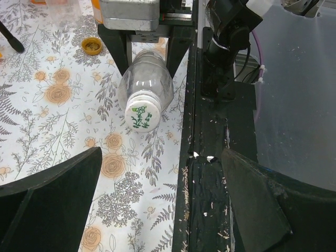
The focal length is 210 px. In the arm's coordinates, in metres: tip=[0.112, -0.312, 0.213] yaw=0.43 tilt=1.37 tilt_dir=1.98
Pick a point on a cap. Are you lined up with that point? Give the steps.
Cap: at (142, 117)
Where the gripper would land if lowered straight down: (148, 197)
Gap right in the image ~ -0.015 m
Gap up in the image ~ 0.031 m
Image right, in the arm's axes = (cos(yaw), sin(yaw)) = (cos(0.43), sin(0.43)) = (0.909, 0.417)
Image up, in the arm's axes = (-sin(yaw), cos(yaw)) = (-0.417, 0.909)
Move = gap right * image right + gap up * image up = -0.015 * (0.909, 0.417) + 0.031 * (-0.417, 0.909) = (-0.027, 0.022) m
Goal = tip + move = (0.112, -0.312) + (-0.027, 0.022) = (0.085, -0.290) m
Distance to move = sqrt((-0.027)**2 + 0.022**2) = 0.035 m
Lined up (within 0.02 m)? 0.035 >= 0.02, so no
